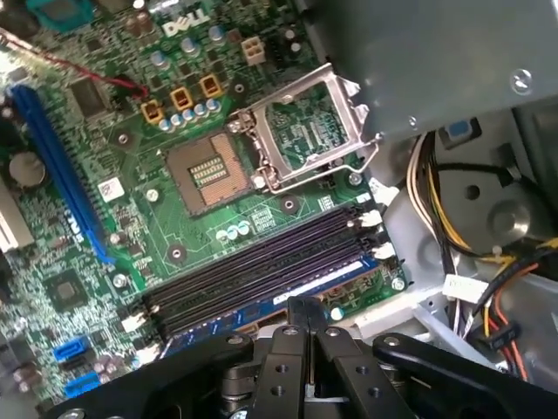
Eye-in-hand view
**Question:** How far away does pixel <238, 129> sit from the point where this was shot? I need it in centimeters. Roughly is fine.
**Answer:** ~20 centimeters

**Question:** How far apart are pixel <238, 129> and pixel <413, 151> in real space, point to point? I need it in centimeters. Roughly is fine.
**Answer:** ~10 centimeters

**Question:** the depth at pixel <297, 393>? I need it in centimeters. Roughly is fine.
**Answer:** ~8 centimeters

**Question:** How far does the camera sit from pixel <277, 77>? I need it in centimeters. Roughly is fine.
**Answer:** ~20 centimeters

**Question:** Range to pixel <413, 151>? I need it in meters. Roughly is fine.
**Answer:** ~0.20 meters

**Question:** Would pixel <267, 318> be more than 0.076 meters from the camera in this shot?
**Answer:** Yes

